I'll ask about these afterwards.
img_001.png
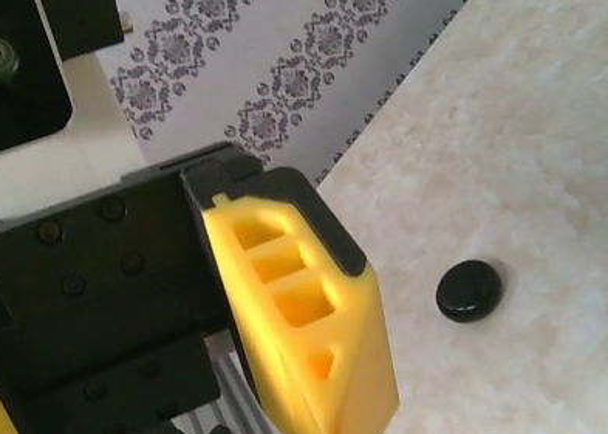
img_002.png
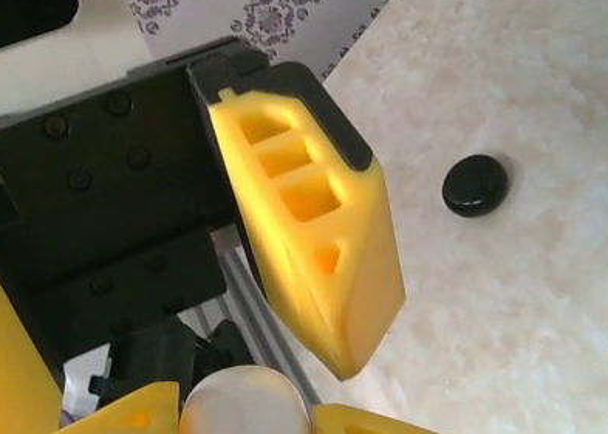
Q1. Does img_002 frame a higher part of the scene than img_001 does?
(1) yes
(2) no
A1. (2) no

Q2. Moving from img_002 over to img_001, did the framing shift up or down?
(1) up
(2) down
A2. (1) up

